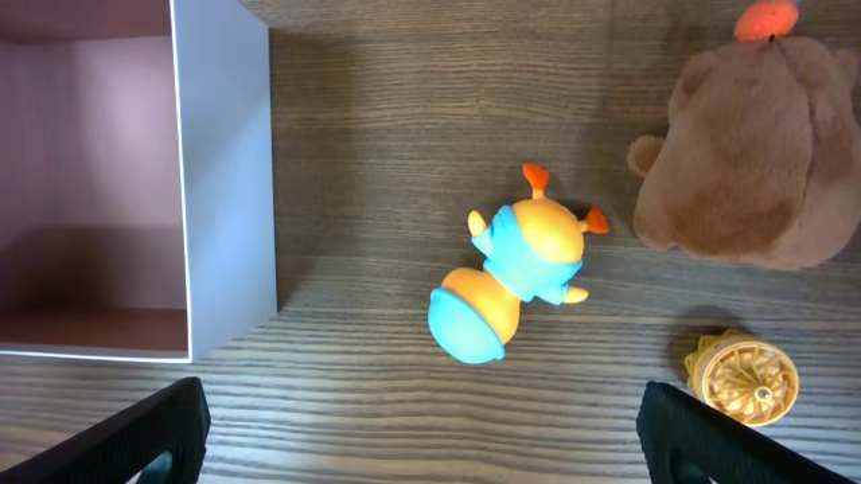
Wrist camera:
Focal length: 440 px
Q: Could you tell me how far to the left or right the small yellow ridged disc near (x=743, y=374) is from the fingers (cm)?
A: Right by 17.6cm.
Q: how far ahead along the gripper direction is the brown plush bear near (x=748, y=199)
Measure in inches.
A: 4.1in.
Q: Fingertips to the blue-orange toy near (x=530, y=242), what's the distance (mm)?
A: 146mm.
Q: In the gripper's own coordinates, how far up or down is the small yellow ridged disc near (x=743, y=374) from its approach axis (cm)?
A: Down by 9.7cm.
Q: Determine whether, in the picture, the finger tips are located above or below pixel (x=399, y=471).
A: Above.
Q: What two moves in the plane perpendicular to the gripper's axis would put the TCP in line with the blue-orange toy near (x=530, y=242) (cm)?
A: Right by 5.3cm; down by 2.4cm.
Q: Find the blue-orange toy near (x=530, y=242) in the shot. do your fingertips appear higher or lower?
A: Lower.
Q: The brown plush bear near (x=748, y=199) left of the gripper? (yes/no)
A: No.
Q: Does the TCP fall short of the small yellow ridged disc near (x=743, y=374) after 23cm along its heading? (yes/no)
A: No.
